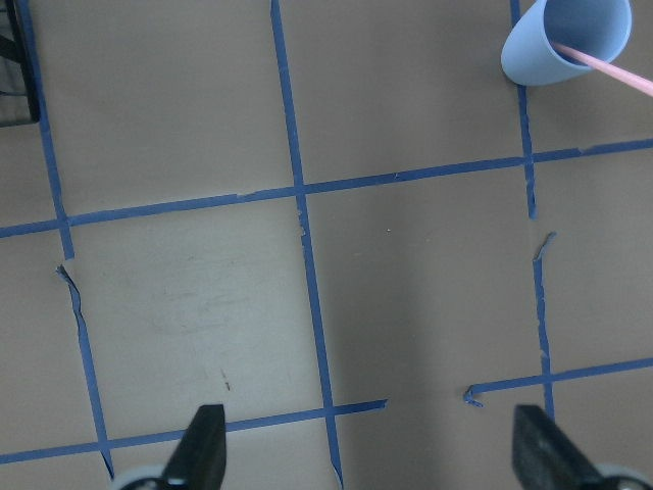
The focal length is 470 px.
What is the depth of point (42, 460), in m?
0.50
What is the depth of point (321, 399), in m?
0.51
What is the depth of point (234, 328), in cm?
49.9
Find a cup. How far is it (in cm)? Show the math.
Location: (590, 26)
Edge pixels: (505, 42), (625, 42)
Size in the image = 625 - 505 = 120 px
True size: about 10.1 cm
Depth = focal length * true size / size in the image = 470 * 10.1 / 120 = 39.6 cm
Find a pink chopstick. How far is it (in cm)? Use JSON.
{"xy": [638, 82], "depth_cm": 36.6}
